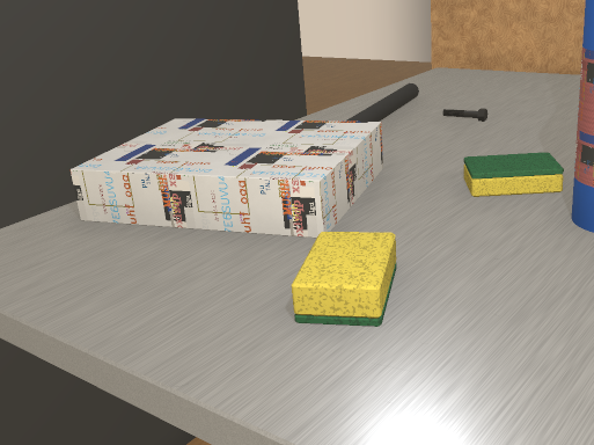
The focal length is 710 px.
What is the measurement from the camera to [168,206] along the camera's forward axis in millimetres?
680

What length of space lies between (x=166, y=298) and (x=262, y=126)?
0.308 metres

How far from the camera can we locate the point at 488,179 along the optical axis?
68.6 cm

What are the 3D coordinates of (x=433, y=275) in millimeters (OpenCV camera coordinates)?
(106, 41, 546)

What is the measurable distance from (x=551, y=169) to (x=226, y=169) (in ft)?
1.020

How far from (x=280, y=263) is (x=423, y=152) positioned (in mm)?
328

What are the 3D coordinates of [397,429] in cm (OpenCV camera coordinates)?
(5.4, 11.1, 38.1)

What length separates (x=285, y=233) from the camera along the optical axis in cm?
64.3

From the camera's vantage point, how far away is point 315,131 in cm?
76.4

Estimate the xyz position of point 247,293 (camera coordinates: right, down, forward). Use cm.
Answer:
(-3.8, 5.4, 54.5)

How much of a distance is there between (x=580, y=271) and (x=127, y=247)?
0.387 meters

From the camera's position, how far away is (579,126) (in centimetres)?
58.5

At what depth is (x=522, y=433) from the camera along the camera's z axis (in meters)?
0.368

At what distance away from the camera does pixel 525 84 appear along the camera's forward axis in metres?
1.155

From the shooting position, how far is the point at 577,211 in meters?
0.606

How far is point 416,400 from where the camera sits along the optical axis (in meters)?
0.403

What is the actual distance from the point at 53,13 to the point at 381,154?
614mm
